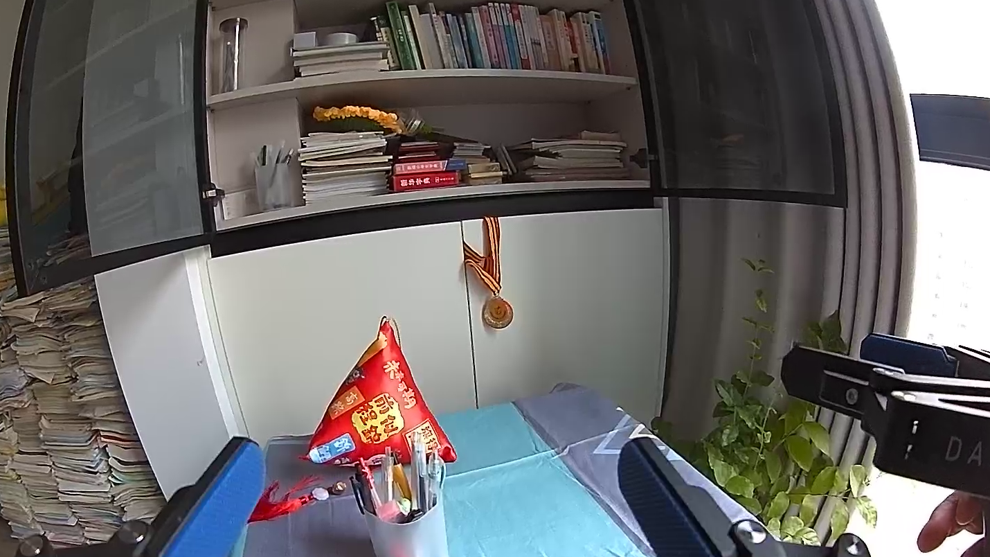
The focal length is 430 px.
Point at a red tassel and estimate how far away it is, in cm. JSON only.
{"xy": [269, 509], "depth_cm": 46.8}
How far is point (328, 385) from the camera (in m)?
0.854
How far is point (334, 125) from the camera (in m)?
0.854
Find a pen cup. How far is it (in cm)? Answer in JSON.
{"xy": [411, 553], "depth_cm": 34.5}
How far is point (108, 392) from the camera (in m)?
0.748
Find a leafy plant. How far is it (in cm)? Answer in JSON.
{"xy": [765, 449], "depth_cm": 59.5}
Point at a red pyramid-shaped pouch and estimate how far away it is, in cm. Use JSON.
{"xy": [376, 412], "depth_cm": 52.3}
